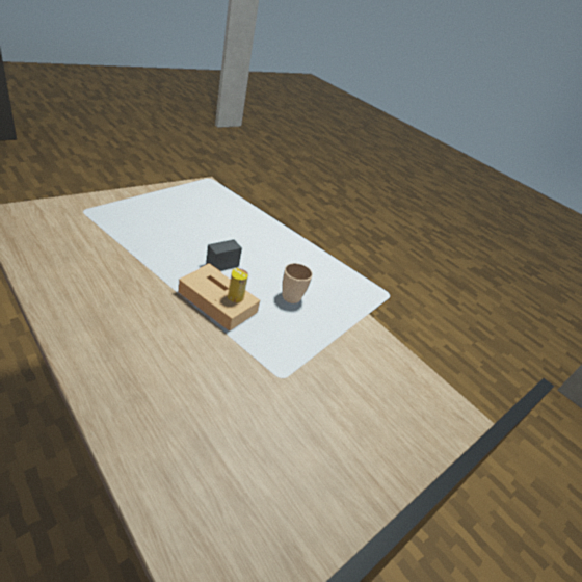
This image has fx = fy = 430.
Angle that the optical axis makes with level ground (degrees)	38
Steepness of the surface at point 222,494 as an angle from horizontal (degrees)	0
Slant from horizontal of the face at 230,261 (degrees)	90
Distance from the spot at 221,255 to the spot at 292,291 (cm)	17.7
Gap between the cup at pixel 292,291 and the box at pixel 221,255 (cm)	11.5
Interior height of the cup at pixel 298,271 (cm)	6.5
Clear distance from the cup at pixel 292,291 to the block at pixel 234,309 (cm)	6.7
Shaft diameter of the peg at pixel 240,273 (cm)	3.5
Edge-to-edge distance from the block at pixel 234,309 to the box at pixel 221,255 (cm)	1.7
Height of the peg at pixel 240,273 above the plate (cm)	6.0
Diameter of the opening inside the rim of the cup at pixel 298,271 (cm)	5.8
